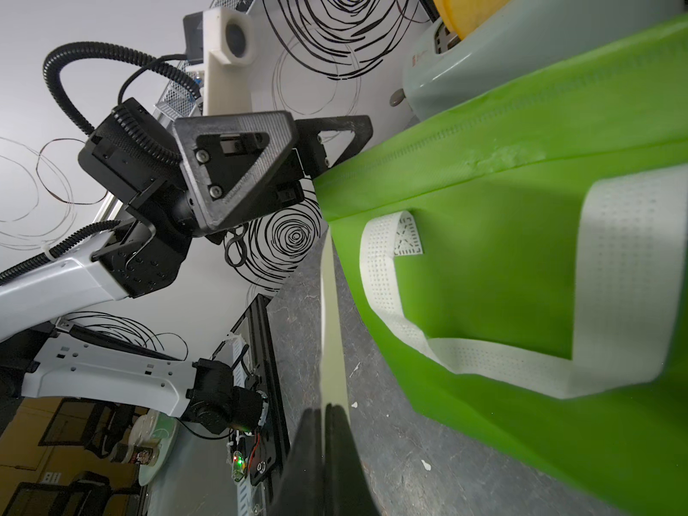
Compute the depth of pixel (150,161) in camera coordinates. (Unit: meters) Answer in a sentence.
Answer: The depth of pixel (150,161) is 0.230 m.
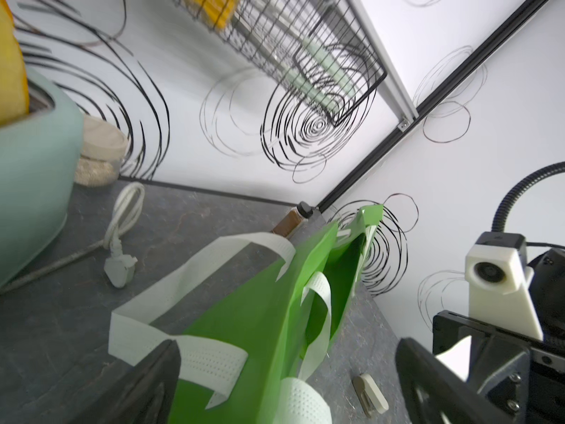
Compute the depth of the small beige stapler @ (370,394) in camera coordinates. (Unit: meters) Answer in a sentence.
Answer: The depth of the small beige stapler @ (370,394) is 0.441 m.
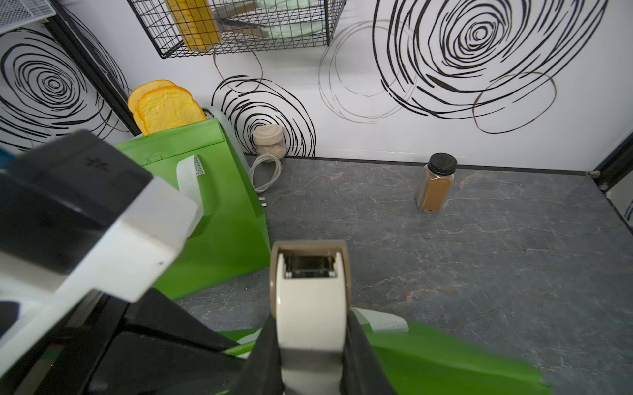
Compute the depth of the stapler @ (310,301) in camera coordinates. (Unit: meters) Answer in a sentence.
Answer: The depth of the stapler @ (310,301) is 0.073 m.
